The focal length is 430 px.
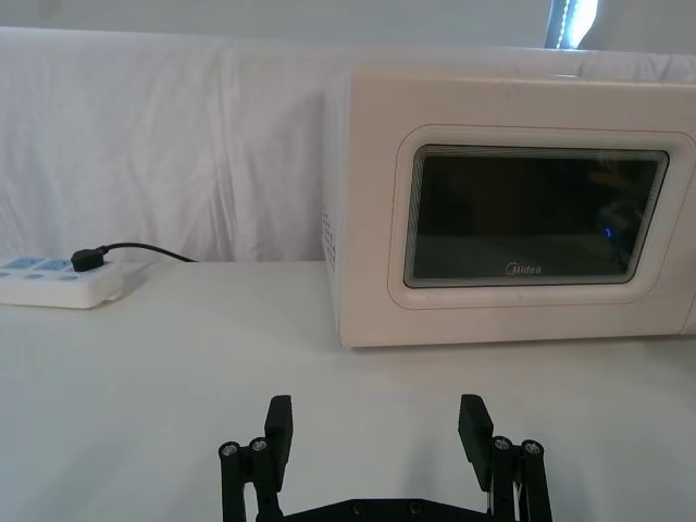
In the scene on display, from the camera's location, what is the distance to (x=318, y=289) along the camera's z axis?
0.54 metres

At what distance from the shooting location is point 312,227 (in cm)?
68.4

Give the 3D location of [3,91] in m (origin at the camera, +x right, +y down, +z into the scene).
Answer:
(-0.464, -0.226, 0.571)

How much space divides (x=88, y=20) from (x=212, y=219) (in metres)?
0.44

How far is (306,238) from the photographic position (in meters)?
0.69

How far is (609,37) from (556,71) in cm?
35.6

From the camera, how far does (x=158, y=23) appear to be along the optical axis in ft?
2.49

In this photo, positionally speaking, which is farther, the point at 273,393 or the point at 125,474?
the point at 273,393

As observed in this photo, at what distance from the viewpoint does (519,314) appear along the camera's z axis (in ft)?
1.32

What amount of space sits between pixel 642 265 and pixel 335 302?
29.2cm

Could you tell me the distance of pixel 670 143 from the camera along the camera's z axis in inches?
13.95

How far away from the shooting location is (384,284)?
37.1 centimetres

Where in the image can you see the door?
[533,218]

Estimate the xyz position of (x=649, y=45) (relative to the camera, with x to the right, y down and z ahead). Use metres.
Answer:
(0.611, -0.443, 0.876)

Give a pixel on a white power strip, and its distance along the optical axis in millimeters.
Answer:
(54, 285), 465 millimeters

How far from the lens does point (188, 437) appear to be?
30.5 cm

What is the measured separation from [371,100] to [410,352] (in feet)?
0.76

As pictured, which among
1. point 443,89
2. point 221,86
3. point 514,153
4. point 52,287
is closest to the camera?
point 443,89

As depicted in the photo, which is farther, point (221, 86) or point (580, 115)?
point (221, 86)
